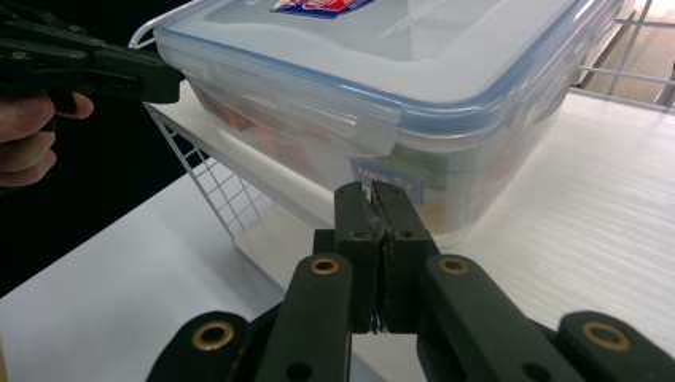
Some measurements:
The picture puts the spot at pixel (16, 161) at a depth of 0.215 metres.
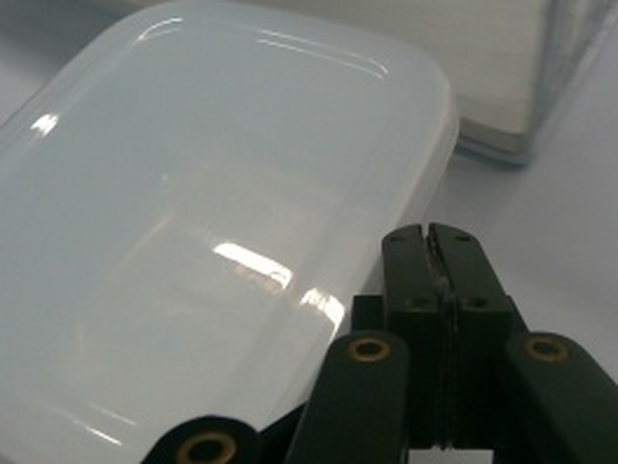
The picture puts the spot at pixel (574, 15) at a depth of 0.190 metres.
